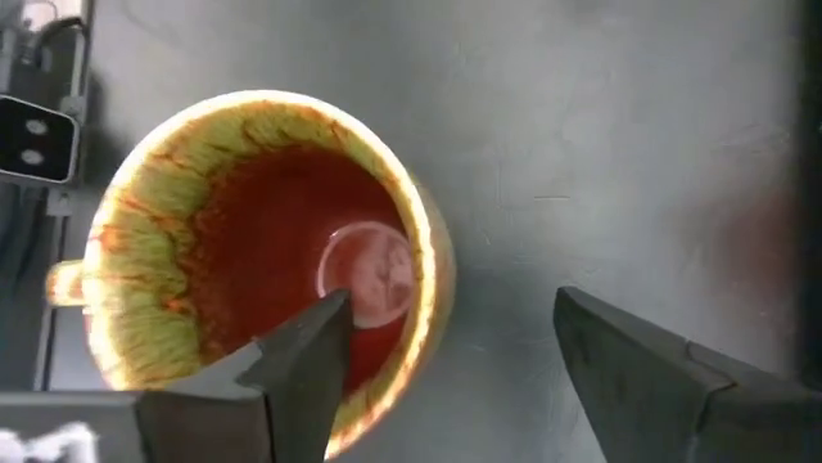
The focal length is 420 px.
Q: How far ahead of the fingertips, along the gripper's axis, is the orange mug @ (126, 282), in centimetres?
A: about 1.5 cm
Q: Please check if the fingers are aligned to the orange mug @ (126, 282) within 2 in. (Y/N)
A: N
